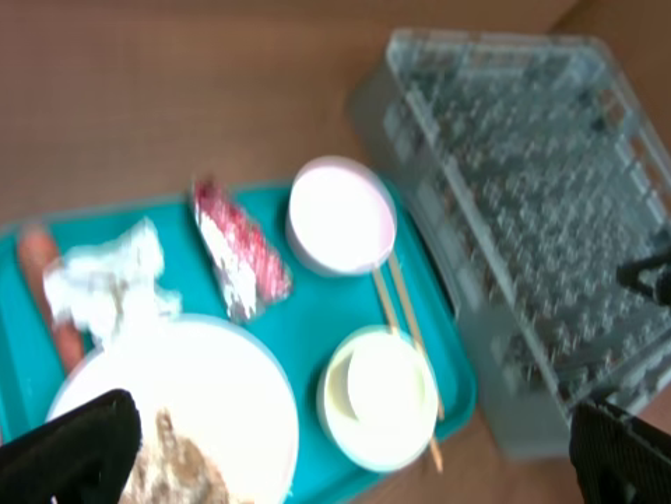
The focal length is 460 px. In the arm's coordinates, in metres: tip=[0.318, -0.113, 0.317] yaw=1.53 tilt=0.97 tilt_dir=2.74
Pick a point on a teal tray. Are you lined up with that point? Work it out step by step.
Teal tray: at (332, 307)
Going straight down, the gripper lands at: (164, 442)
Gap right in the image ≈ 0.143 m
Gap up in the image ≈ 0.135 m
Image right, in the arm's axes = (cos(yaw), sin(yaw)) = (cos(1.53), sin(1.53)) = (0.041, 0.999)
Image up, in the arm's axes = (-sin(yaw), cos(yaw)) = (-0.999, 0.041)
Move = gap right * image right + gap up * image up = 0.143 * (0.041, 0.999) + 0.135 * (-0.999, 0.041) = (-0.129, 0.148) m
Target = tip + move = (0.318, -0.113) + (-0.129, 0.148) = (0.189, 0.035) m
Length of the move = sqrt((-0.129)^2 + 0.148^2) = 0.196 m
Lined up (within 0.02 m)? 0.196 >= 0.02, so no
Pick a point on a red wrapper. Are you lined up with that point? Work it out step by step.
Red wrapper: at (250, 268)
Going straight down, the gripper lands at: (164, 442)
Gap right in the image ≈ 0.046 m
Gap up in the image ≈ 0.147 m
Image right, in the arm's axes = (cos(yaw), sin(yaw)) = (cos(1.53), sin(1.53)) = (0.041, 0.999)
Image up, in the arm's axes = (-sin(yaw), cos(yaw)) = (-0.999, 0.041)
Move = gap right * image right + gap up * image up = 0.046 * (0.041, 0.999) + 0.147 * (-0.999, 0.041) = (-0.145, 0.052) m
Target = tip + move = (0.318, -0.113) + (-0.145, 0.052) = (0.173, -0.061) m
Length of the move = sqrt((-0.145)^2 + 0.052^2) = 0.154 m
Lined up (within 0.02 m)? 0.154 >= 0.02, so no
